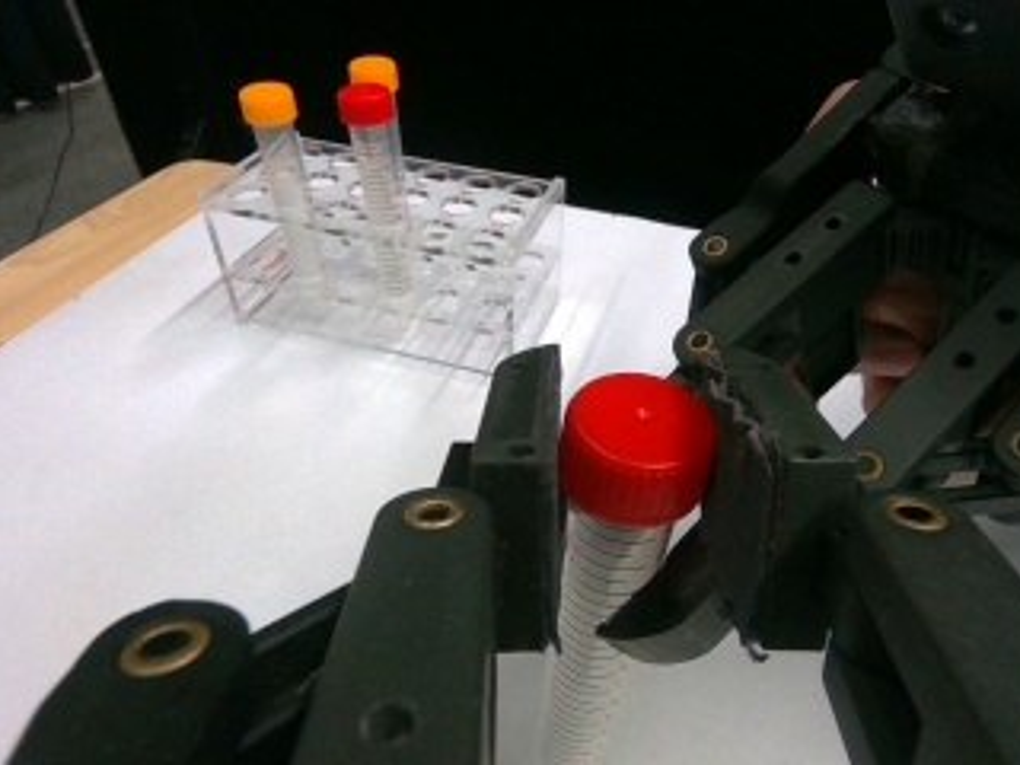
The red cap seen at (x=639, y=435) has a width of 2.0 centimetres.
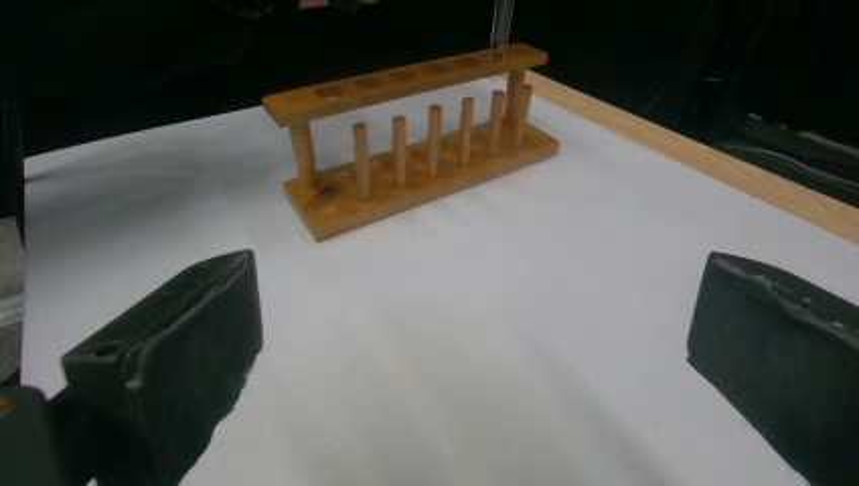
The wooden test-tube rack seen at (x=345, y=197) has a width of 10.4 centimetres.
